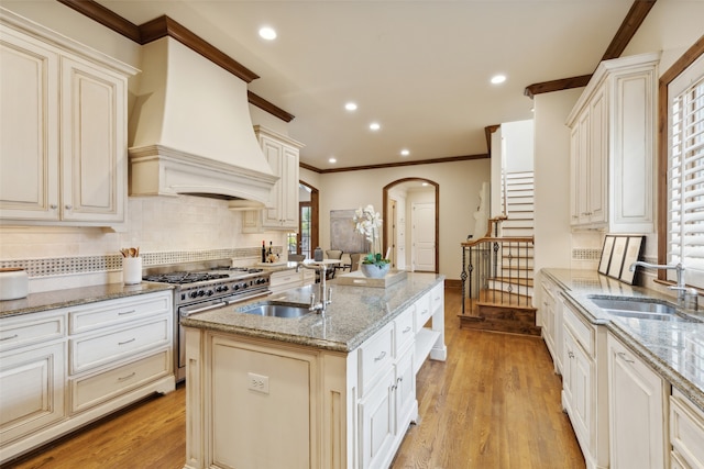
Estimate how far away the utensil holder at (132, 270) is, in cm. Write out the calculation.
Edges: (132, 257), (132, 284)
Actual span ≈ 22.7 cm
Span in pixels = 284 - 257 = 27 px
Focal length ≈ 330 px
Depth = focal length * actual span / span in pixels = 330 * 22.7 / 27 = 277.4 cm
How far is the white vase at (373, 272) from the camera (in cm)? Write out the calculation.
Edges: (360, 269), (389, 269)
Actual span ≈ 22.8 cm
Span in pixels = 389 - 360 = 29 px
Depth = focal length * actual span / span in pixels = 330 * 22.8 / 29 = 259.4 cm
